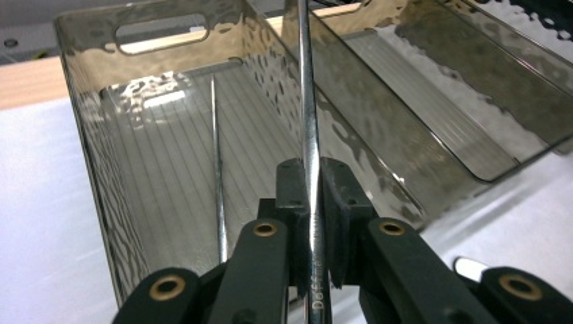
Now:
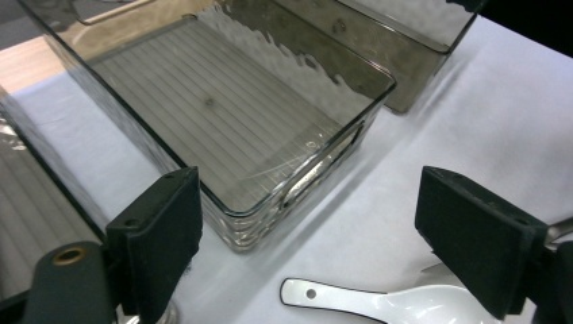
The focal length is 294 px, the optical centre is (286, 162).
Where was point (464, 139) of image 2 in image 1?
out of view
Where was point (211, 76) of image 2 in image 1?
[389, 81]
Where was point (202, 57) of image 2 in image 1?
[381, 64]
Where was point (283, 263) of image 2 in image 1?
[454, 245]
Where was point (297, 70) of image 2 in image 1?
[473, 93]
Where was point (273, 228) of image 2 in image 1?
[447, 214]
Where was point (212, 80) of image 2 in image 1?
[391, 84]
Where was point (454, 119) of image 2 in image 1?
out of view
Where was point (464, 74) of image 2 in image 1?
out of view
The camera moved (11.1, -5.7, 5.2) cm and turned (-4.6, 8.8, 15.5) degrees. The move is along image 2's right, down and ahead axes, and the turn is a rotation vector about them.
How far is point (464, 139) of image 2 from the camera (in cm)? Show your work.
In image 1: out of view, so can't triangulate
Depth ≈ 28.7 cm
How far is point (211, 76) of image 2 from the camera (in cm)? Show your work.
In image 1: (389, 81)
Lens distortion: small
Without the rotation = (389, 81) rotated by (4.6, -8.8, -15.5) degrees = (315, 40)
Parallax in x = 315 - 211 = 104 px
Pixels from centre = 315 - 286 = 29 px
Depth = (focal length * move right - pixels from centre * move ahead) / parallax = (294 * 11.1 - 29 * 5.2) / 104 = (3263.4 - 150.8) / 104 = 3112.6 / 104 = 29.9 cm
